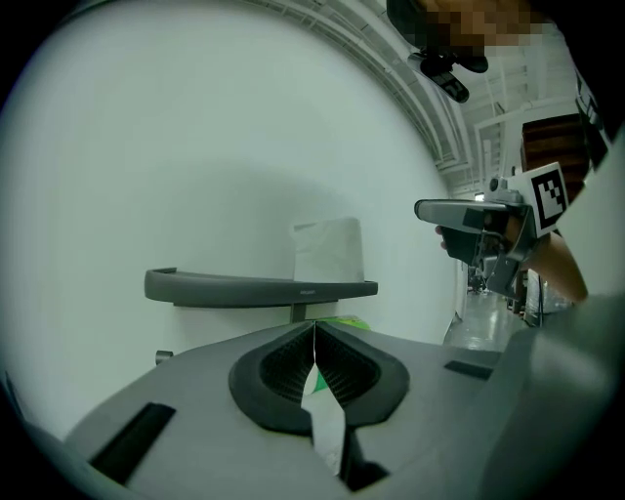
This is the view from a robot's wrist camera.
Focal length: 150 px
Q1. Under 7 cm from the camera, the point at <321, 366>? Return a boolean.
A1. false

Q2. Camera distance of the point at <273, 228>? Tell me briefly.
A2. Depth: 22.9 cm.

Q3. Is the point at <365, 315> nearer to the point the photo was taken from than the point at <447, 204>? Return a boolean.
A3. false

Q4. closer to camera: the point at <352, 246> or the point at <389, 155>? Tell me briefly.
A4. The point at <352, 246>, it seems.

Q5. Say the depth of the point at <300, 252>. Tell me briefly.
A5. 24.5 cm from the camera.

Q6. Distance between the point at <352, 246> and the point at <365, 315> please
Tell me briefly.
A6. Straight line: 22.8 cm.

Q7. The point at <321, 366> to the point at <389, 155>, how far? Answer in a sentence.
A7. I get 70.1 cm.

